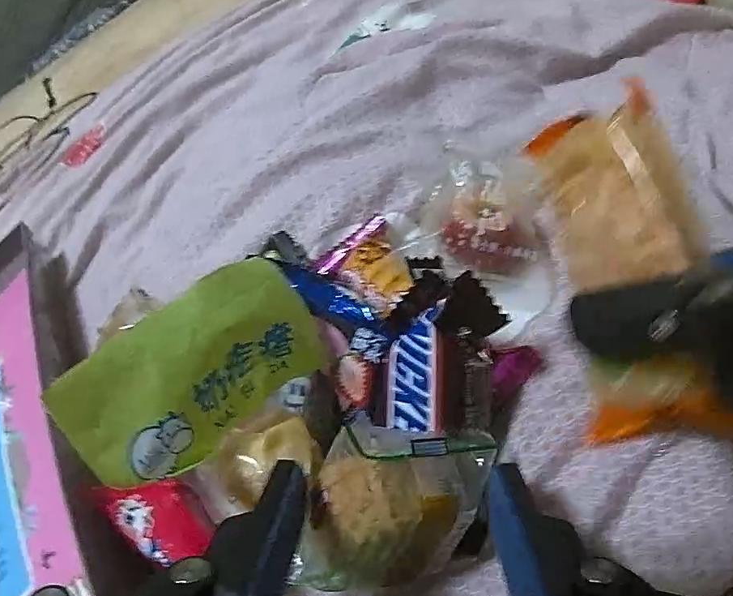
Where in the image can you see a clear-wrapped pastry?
[389, 513]

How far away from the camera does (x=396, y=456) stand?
0.113m

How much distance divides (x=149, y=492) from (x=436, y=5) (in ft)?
1.279

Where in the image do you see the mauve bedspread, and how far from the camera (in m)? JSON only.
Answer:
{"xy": [494, 59], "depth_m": 0.263}

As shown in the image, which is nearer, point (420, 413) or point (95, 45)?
point (420, 413)

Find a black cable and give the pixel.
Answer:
(49,95)

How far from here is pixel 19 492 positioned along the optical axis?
183 mm

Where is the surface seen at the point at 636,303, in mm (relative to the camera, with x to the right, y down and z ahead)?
(62, 0, 104)

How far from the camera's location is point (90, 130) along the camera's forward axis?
452 mm

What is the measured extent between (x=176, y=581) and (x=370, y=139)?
20.8 centimetres

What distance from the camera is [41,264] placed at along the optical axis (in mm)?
270

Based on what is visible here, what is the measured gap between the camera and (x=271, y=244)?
0.644 feet

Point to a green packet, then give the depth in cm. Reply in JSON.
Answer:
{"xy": [186, 375], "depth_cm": 11.1}

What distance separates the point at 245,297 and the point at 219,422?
0.105 feet

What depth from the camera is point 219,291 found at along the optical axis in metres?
0.120

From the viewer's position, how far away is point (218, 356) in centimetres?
11.6

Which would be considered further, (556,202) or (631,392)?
(556,202)

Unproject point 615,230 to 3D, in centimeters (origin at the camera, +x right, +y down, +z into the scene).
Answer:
(6.6, -1.9, 12.2)

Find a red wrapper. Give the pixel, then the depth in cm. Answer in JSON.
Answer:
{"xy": [154, 521], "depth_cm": 13.7}

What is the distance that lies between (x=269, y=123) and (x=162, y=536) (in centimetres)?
24.3

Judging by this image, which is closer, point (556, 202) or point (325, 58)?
point (556, 202)

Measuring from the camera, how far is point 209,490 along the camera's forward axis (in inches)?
6.17
